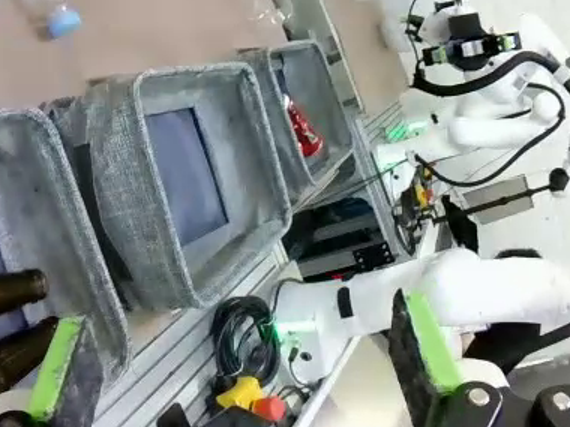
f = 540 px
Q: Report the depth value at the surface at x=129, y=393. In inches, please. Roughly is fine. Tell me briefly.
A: From where the picture was taken, the surface at x=129, y=393 is about 26 in away.
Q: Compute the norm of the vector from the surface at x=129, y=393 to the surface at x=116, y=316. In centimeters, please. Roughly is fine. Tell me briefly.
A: Straight-line distance, the surface at x=129, y=393 to the surface at x=116, y=316: 31 cm.
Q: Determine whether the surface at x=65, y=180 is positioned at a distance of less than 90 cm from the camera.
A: yes
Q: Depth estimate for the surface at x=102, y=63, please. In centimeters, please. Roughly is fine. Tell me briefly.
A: The distance between the lens and the surface at x=102, y=63 is 56 cm.
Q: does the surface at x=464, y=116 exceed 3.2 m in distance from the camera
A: no
